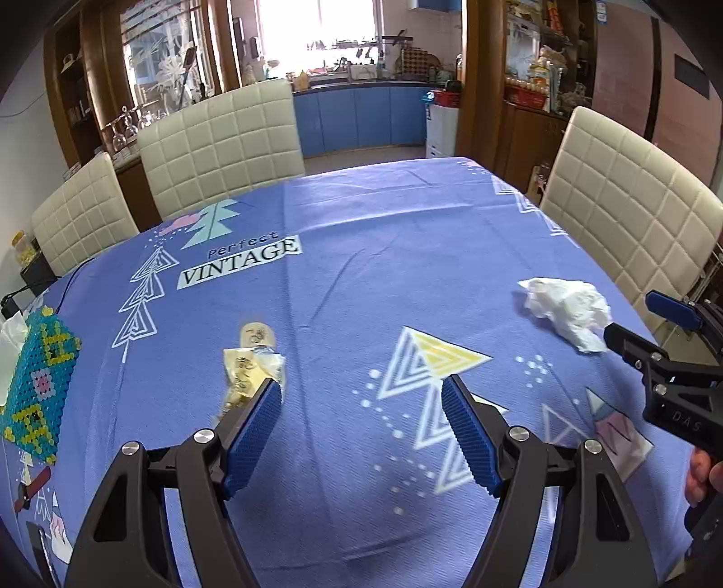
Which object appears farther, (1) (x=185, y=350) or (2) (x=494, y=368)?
(1) (x=185, y=350)

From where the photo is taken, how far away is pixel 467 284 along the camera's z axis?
27.0 centimetres

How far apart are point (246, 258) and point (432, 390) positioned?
10.35 inches

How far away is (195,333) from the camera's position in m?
0.251

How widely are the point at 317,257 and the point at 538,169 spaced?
189.4 cm

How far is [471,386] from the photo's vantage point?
20.2cm

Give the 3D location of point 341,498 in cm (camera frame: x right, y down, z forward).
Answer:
(-1.3, 12.8, 15.4)

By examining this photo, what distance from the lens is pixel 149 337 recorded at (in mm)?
250

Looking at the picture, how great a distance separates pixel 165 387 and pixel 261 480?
0.136 meters

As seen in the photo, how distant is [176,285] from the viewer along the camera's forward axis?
0.302 metres

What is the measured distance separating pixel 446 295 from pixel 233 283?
23.2cm

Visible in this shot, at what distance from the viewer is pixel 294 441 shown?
0.182 m

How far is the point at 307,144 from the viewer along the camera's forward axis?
2.540 meters

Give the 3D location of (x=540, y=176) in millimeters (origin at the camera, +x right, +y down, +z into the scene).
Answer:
(1220, -893, 1460)

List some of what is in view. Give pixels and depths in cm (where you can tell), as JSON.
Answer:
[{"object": "kitchen counter", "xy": [348, 83], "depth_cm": 218.4}, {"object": "blue-and-yellow beaded tissue box", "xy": [35, 384]}, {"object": "yellow crumpled wrapper", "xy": [247, 367], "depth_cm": 19.9}]

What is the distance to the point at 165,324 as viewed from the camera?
26.2 centimetres

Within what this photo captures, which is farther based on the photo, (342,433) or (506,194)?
(506,194)

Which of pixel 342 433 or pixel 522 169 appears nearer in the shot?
pixel 342 433
